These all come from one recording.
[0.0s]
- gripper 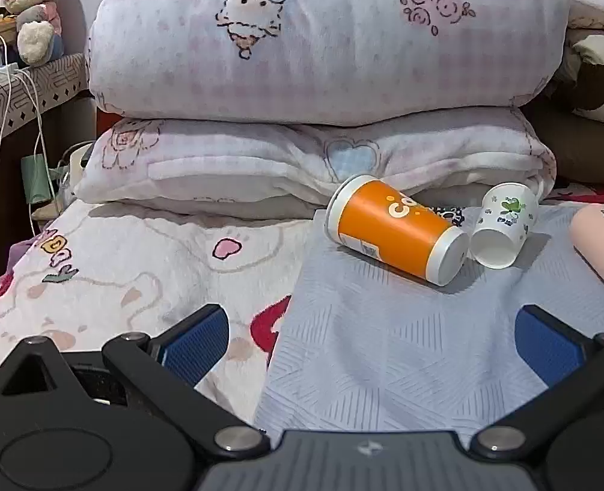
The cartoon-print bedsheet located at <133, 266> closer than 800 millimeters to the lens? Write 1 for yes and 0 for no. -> 1
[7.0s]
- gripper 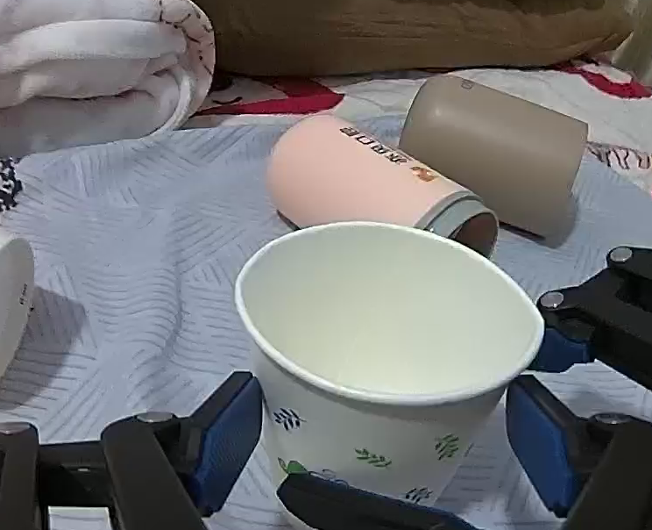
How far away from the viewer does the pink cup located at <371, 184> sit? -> 297 millimeters
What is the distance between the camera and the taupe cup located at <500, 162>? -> 366 millimeters
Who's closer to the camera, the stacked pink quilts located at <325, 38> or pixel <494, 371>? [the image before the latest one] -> Pixel <494, 371>
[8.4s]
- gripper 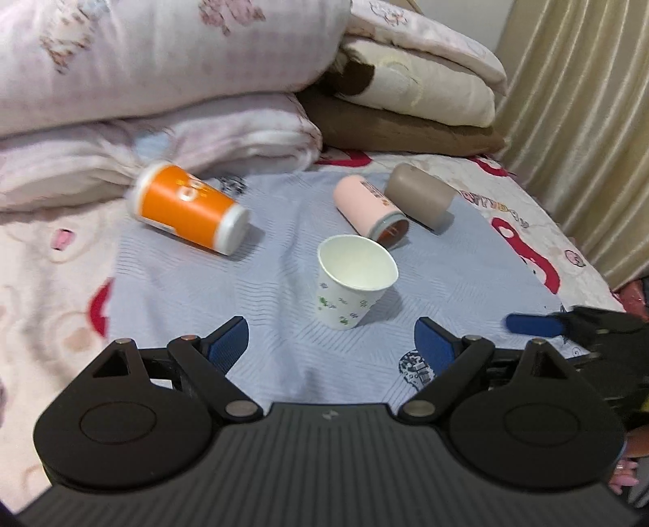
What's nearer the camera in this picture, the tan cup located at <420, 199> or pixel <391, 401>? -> Pixel <391, 401>
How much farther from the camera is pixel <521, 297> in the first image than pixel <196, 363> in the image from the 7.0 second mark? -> 147 millimeters
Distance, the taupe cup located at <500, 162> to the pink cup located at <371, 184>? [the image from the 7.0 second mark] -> 108 millimeters
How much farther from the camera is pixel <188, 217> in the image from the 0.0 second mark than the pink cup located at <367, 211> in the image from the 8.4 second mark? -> 220 millimeters
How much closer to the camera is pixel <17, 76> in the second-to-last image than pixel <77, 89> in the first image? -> 902 millimeters
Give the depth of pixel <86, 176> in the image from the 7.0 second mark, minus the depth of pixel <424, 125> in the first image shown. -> -198 millimeters
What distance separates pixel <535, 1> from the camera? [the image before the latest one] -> 717 millimeters
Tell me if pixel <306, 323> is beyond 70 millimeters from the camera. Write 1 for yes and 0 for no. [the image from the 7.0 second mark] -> 1
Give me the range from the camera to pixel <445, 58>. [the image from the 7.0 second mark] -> 661 millimeters
